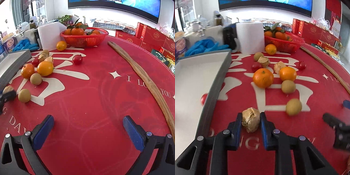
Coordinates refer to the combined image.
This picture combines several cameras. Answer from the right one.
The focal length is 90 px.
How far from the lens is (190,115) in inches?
4.24

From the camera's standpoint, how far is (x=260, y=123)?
102 millimetres

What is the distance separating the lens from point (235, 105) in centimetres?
13.6

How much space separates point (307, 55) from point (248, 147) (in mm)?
353

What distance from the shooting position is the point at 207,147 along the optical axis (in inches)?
2.08

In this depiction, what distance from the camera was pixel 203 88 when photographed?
0.492 feet

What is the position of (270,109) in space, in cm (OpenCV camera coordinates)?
(1.3, 3.6, 13.6)

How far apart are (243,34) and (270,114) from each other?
0.213 meters

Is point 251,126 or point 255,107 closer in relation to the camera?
point 251,126

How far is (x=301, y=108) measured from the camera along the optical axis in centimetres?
12.1

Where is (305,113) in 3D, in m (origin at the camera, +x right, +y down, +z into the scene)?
(0.078, 0.044, 0.135)

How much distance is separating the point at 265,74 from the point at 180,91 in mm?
203

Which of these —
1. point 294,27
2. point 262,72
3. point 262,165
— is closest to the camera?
point 262,165

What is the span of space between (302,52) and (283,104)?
26.4 cm

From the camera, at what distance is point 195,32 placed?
0.190 meters

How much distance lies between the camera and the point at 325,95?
16.6cm

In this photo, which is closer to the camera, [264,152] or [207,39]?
[264,152]

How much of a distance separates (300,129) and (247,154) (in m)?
0.088

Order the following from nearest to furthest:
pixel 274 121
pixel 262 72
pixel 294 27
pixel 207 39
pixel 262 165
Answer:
pixel 262 165 → pixel 274 121 → pixel 262 72 → pixel 207 39 → pixel 294 27

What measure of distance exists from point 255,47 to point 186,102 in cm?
23.3

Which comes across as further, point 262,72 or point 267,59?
point 267,59

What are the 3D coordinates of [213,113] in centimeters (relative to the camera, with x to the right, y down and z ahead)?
(-7.9, 4.2, 12.2)

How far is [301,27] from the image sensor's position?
1.055 m
